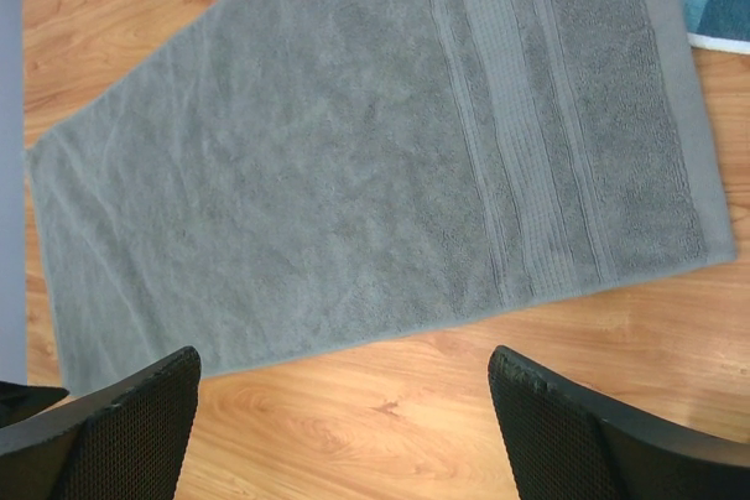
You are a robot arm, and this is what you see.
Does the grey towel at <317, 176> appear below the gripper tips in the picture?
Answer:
no
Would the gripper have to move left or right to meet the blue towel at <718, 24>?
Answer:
right
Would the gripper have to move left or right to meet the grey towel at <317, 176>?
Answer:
left
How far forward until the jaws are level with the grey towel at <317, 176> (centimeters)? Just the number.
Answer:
26.1
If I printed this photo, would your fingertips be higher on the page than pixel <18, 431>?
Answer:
yes
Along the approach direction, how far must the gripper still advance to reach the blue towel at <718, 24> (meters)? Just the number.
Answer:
0.200
